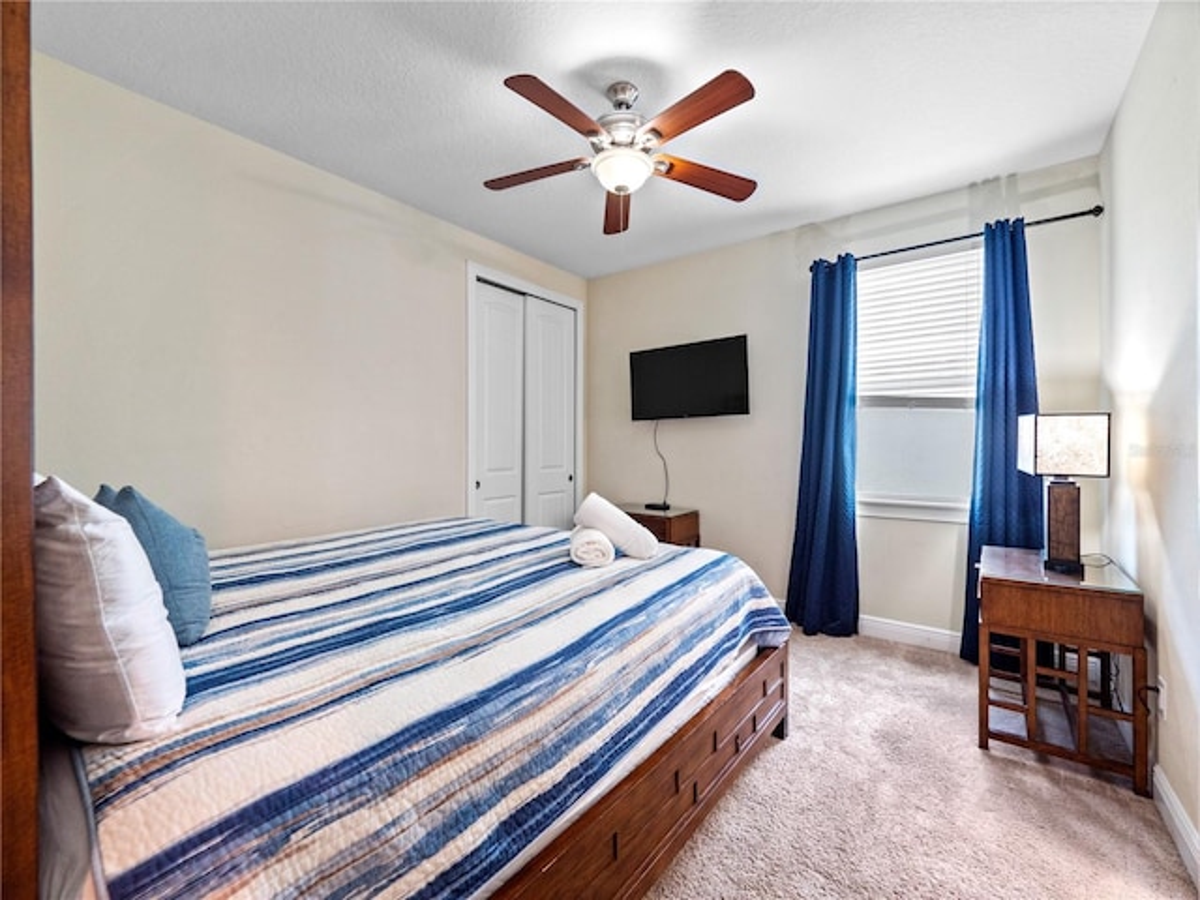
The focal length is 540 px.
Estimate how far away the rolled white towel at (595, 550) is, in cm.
204.5
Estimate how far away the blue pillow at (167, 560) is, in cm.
127.6
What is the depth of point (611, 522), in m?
2.137
